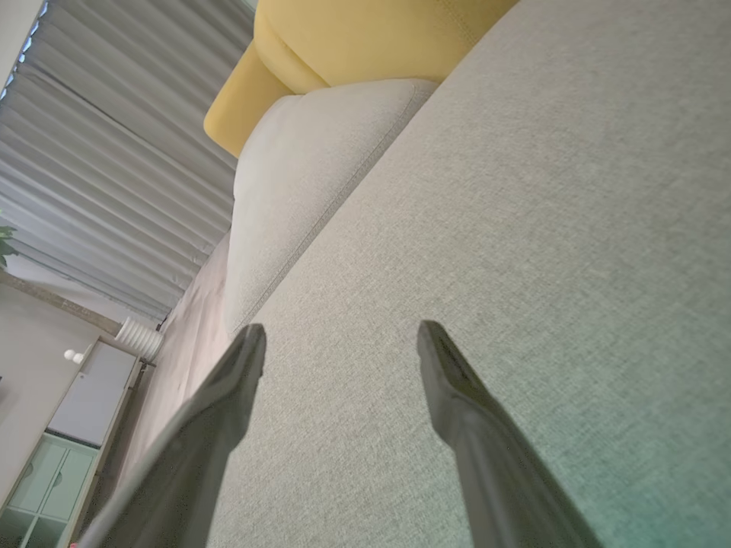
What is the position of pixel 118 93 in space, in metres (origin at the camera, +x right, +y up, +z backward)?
(-2.046, 1.505, -3.023)

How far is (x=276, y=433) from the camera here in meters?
0.237

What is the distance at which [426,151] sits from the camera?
317mm

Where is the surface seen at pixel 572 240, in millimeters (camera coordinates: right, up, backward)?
(87, 14, -165)

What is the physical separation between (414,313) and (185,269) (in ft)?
13.045

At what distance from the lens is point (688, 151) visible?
0.496 feet

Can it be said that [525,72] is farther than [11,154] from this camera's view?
No

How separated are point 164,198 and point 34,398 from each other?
6.472 feet

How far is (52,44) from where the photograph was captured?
275.3cm

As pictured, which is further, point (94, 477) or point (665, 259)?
point (94, 477)

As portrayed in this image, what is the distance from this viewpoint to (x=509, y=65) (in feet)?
0.975

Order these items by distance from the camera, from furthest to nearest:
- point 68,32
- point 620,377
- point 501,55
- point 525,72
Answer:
point 68,32 > point 501,55 > point 525,72 > point 620,377

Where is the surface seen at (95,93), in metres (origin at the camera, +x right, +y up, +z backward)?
(-2.215, 1.487, -2.972)

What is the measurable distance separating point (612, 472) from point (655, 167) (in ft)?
0.389

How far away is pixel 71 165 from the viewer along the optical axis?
3.101m

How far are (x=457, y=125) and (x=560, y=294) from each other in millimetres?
189

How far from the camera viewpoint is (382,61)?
2.418ft

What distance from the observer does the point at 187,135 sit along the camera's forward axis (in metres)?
3.300

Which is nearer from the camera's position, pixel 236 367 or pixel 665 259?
pixel 236 367

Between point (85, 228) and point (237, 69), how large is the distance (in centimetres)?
215.4

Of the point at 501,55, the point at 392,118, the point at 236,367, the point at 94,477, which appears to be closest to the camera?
the point at 236,367

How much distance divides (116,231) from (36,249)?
2.435ft

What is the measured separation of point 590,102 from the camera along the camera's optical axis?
20.4 centimetres
